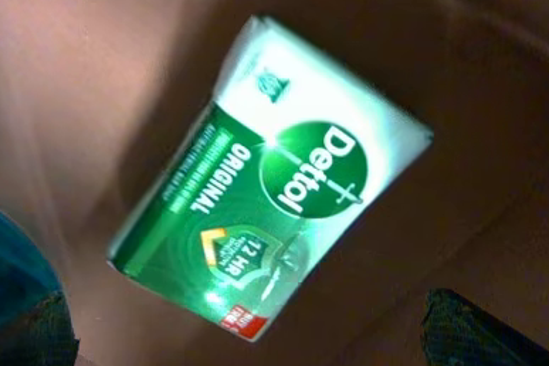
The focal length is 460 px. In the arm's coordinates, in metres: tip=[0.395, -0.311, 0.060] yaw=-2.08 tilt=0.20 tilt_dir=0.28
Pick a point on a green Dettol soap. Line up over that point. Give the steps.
Green Dettol soap: at (301, 145)
Spot straight below the gripper: (268, 237)
Offset right in the image ≈ 0.008 m
Offset up in the image ≈ 0.027 m
Image right, in the arm's axes = (cos(yaw), sin(yaw)) = (cos(-2.08), sin(-2.08)) = (-0.487, -0.873)
Image up, in the arm's axes = (-sin(yaw), cos(yaw)) = (0.873, -0.487)
Move = offset right * image right + offset up * image up = 0.008 * (-0.487, -0.873) + 0.027 * (0.873, -0.487) = (0.020, -0.020) m
Goal = tip + move = (0.395, -0.311) + (0.020, -0.020) = (0.415, -0.331) m
Distance to move = sqrt(0.020^2 + (-0.020)^2) = 0.028 m
Lined up before the move (within 0.02 m)? 0.028 >= 0.02, so no
